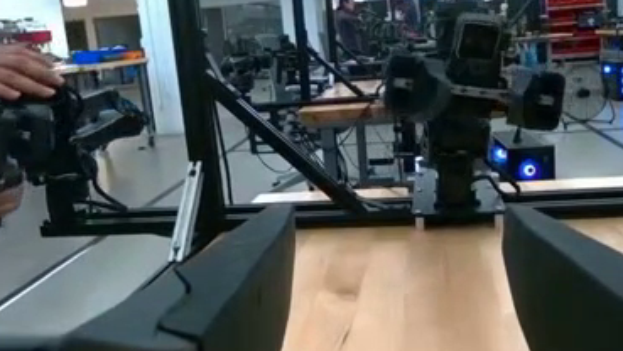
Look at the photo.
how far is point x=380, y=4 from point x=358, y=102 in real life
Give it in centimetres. 319.6 centimetres
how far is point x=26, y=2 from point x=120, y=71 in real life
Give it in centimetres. 105.5 centimetres
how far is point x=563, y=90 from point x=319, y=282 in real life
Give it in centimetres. 34.1 centimetres
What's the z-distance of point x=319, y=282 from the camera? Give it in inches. 24.7 inches
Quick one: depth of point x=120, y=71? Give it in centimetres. 580.8 centimetres
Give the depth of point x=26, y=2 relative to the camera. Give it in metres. 5.349 metres
